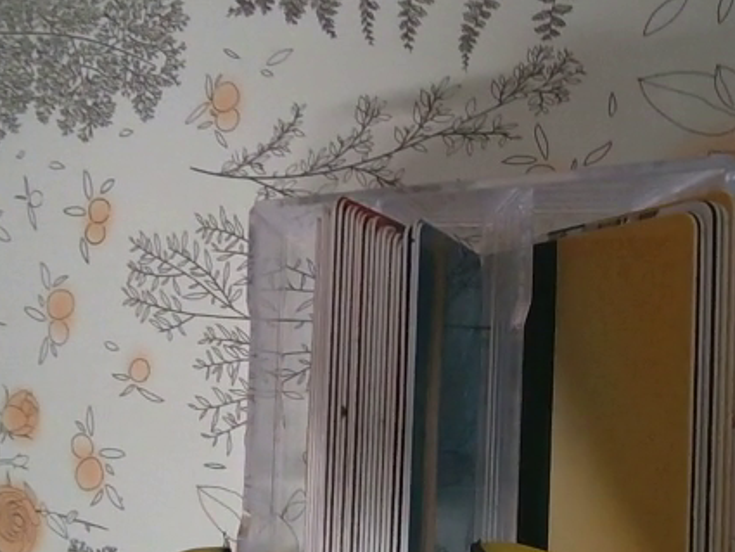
<question>Distance from pixel (460,25) to pixel (154,393), in centimetres?</question>
<answer>14.8 centimetres.</answer>
<question>Has pixel (611,542) got more than 20 centimetres of space between it and the camera? Yes or no?</question>
<answer>No.</answer>
<question>Does pixel (460,25) lie farther from the camera than pixel (325,481)? Yes or no?</question>
<answer>Yes.</answer>
